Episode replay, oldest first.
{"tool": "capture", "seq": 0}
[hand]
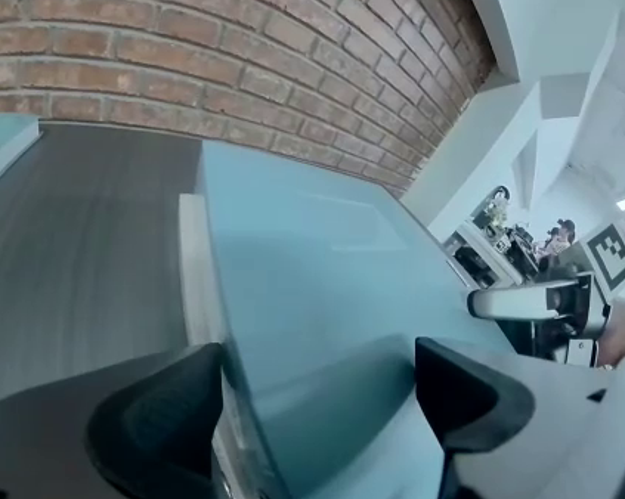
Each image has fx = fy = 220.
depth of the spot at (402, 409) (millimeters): 99
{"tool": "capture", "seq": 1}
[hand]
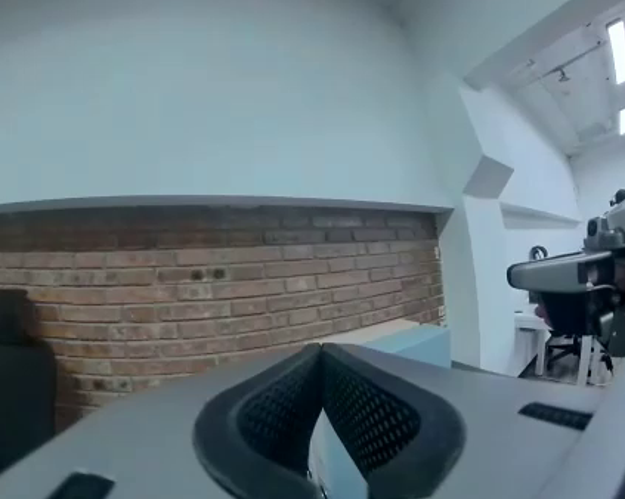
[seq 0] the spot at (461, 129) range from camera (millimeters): 746
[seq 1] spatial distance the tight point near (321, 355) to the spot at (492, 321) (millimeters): 1258
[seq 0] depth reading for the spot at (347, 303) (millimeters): 124
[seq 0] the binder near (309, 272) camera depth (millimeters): 126
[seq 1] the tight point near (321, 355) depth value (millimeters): 104
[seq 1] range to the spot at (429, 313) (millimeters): 1017
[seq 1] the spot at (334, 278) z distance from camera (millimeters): 856
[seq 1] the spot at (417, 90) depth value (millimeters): 1033
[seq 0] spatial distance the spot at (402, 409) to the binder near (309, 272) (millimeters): 91
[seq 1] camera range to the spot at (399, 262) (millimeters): 983
